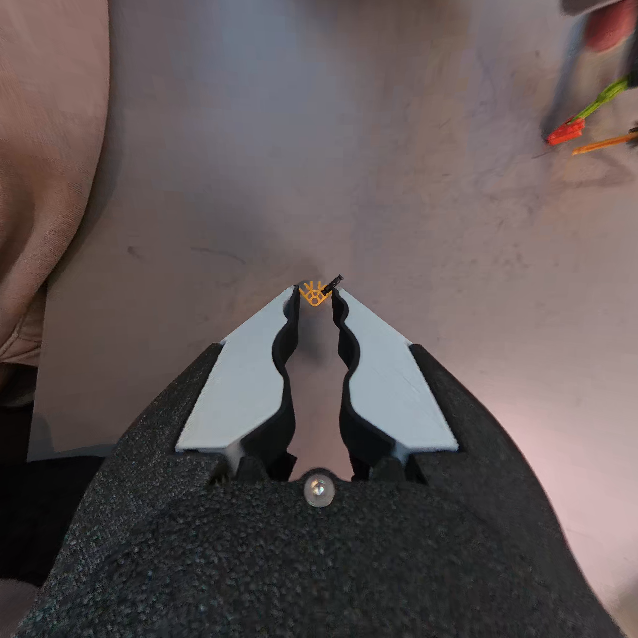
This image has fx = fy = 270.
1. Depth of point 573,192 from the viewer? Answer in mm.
157 mm
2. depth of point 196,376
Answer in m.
0.082 m
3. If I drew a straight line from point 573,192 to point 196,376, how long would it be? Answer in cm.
22.1 cm
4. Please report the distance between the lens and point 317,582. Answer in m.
0.041 m
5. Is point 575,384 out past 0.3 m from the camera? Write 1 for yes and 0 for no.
0
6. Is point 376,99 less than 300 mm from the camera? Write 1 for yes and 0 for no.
1
